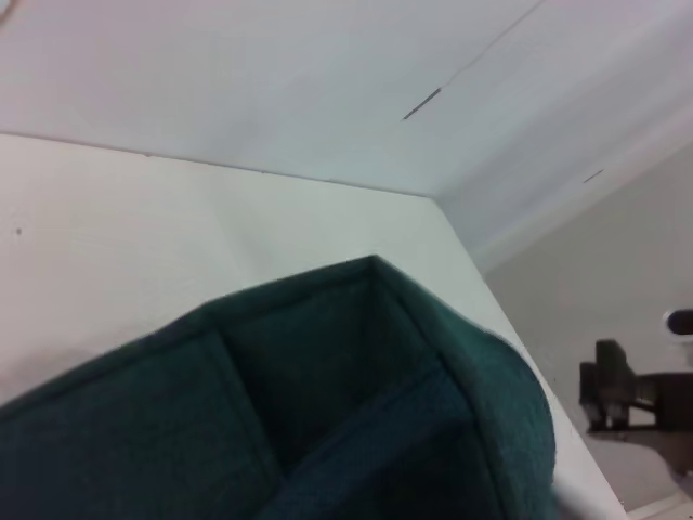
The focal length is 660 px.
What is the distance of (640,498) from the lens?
4.681 ft

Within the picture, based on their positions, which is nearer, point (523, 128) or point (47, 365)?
point (47, 365)

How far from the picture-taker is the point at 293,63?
1.474ft

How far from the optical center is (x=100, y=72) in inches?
14.78

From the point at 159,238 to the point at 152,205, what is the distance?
0.027 m

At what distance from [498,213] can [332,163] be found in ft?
1.854

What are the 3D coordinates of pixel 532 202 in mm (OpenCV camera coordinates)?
(336, -107, 1157)

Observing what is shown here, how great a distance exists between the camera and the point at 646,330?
58.01 inches

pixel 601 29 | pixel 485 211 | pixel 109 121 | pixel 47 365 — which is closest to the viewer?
pixel 47 365

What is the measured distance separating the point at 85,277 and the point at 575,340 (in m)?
1.359

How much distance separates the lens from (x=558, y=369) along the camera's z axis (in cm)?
155.6

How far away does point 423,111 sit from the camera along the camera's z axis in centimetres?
61.2

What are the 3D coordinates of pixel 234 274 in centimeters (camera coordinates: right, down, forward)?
(-7.6, 0.9, 47.9)

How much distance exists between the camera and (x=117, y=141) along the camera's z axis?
44.2 cm

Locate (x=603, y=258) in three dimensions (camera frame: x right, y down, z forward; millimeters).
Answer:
(592, -10, 1490)

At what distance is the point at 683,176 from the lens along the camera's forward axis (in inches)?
55.30

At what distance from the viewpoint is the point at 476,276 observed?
0.856m

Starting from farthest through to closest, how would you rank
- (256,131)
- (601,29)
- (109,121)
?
(601,29) → (256,131) → (109,121)

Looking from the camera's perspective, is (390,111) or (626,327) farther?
(626,327)

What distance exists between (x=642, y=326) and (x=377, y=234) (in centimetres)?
101.9

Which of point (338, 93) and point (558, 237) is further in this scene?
point (558, 237)

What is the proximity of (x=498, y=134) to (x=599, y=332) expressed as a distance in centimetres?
90.5

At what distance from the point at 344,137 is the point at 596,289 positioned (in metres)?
1.097
